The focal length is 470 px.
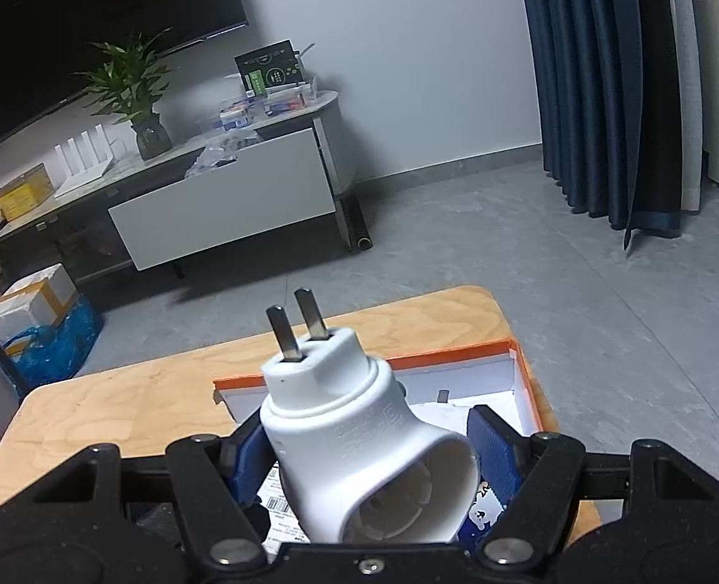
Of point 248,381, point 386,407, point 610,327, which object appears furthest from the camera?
point 610,327

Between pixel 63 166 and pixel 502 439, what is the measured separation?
180.8 centimetres

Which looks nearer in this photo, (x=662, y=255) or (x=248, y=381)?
(x=248, y=381)

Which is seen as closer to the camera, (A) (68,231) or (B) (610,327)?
(B) (610,327)

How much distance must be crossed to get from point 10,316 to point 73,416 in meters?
0.97

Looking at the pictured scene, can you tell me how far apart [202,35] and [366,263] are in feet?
2.95

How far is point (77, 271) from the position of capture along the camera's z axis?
134.7cm

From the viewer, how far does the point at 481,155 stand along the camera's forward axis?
162.7 cm

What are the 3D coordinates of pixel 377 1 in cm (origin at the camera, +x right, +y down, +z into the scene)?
(5.3, -93.5, 129.7)

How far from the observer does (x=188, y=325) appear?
4.261 ft

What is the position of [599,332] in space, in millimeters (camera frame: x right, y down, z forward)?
(492, 81, 872)

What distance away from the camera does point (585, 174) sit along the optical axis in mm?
1206

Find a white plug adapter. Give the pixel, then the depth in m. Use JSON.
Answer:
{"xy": [363, 447], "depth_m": 0.107}

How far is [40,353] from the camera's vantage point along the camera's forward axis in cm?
111.4

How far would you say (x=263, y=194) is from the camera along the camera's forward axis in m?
1.17

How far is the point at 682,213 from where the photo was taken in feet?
3.77

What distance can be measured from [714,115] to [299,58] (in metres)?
1.35

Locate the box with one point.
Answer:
(520, 359)

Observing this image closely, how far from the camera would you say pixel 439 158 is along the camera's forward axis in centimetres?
164.0
